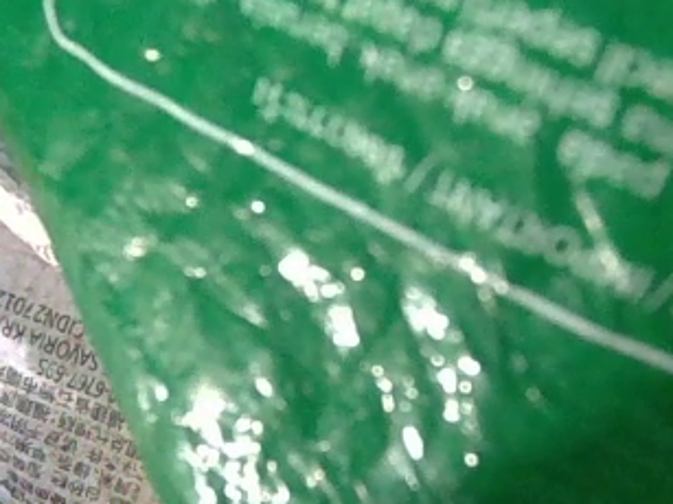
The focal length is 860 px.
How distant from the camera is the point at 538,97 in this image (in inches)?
1.75

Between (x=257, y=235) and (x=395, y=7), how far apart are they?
0.051ft

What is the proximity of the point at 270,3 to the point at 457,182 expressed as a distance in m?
0.01

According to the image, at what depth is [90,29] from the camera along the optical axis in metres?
0.05

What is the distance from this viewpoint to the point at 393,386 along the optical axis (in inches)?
1.99

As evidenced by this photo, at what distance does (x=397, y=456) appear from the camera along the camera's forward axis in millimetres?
51

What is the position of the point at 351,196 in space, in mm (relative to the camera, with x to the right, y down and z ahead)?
(1, -3, 49)

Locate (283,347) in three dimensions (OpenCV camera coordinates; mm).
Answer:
(-3, 6, 52)

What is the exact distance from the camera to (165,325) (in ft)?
0.18

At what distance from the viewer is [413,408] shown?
1.97 inches

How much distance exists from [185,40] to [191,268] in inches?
0.54

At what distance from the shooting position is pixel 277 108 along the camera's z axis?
0.05m

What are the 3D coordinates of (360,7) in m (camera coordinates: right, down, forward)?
(0.001, -0.013, 0.046)

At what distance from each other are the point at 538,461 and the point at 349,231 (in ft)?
0.06

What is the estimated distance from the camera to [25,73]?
0.184 ft

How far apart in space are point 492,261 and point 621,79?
0.039ft

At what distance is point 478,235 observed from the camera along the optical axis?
47 millimetres
